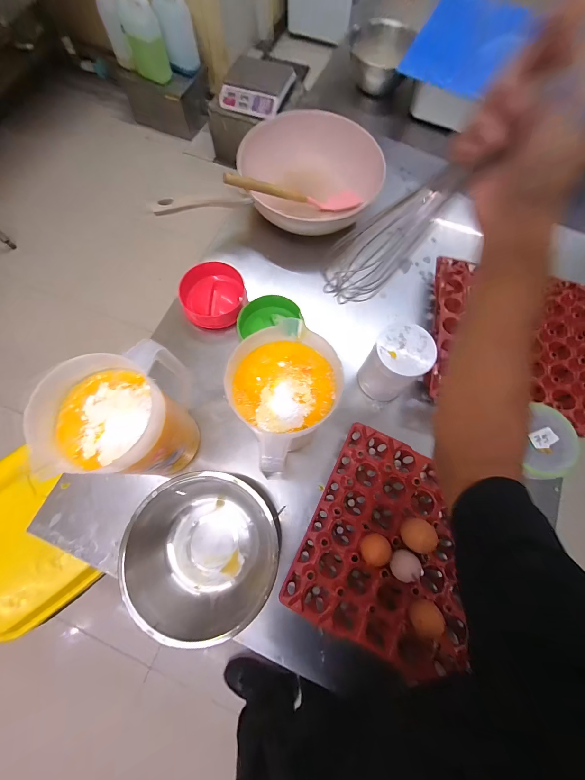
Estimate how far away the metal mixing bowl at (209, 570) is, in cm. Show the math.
Edges: (199, 471), (199, 648)
Real span ≈ 26.4 cm
Apparent span = 648 − 471 = 177 px
Focal length ≈ 300 px
Depth = focal length × real span / apparent span = 300 × 26.4 / 177 = 44.7 cm
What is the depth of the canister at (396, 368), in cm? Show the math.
Edges: (362, 392), (428, 332)
Real span ≈ 15.1 cm
Apparent span = √((428 − 362)² + (392 − 332)²) = 89 px
Depth = focal length × real span / apparent span = 300 × 15.1 / 89 = 50.9 cm
